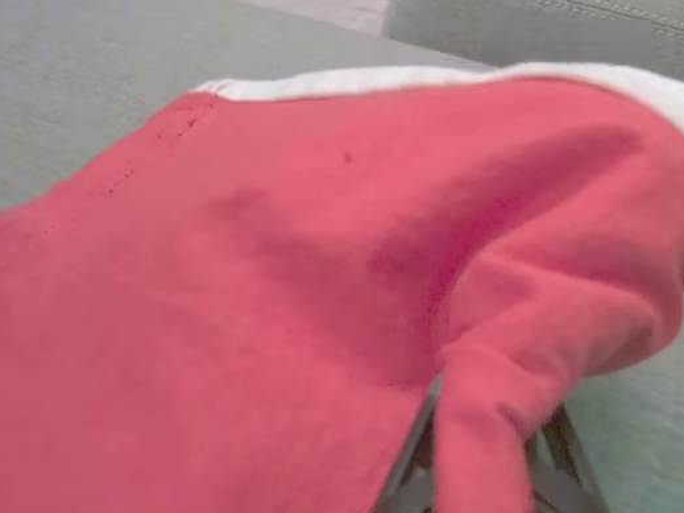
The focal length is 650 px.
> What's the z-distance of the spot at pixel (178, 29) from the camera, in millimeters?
314 millimeters
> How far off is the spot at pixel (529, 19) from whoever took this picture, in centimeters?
44.7 centimeters
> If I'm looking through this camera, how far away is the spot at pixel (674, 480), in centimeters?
13.1 centimeters
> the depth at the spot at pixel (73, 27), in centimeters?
31.4 centimeters
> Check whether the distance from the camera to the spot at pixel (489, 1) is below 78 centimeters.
yep
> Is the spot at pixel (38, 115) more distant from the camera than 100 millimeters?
yep
